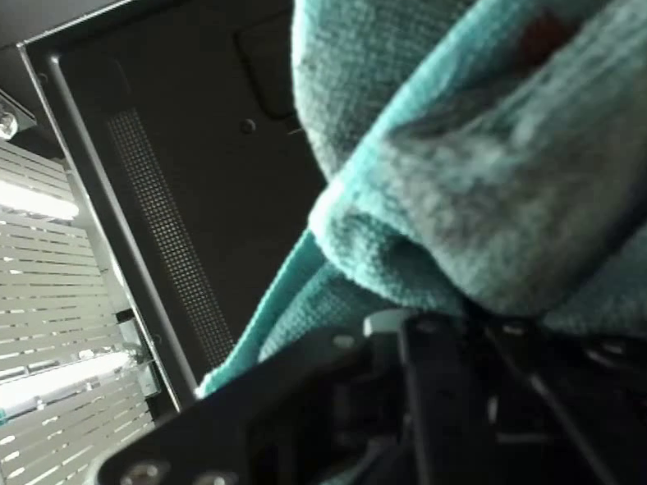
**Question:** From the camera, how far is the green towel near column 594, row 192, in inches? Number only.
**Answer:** 4.5

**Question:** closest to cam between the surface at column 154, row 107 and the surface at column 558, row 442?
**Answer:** surface at column 558, row 442

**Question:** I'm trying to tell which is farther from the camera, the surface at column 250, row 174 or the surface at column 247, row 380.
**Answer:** surface at column 250, row 174

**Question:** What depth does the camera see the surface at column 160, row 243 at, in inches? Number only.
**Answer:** 30.6

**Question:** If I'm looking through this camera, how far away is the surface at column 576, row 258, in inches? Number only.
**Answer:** 4.8

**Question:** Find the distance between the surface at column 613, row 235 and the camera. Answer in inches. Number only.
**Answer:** 4.7

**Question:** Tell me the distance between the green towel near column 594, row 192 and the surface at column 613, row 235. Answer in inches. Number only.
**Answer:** 0.5

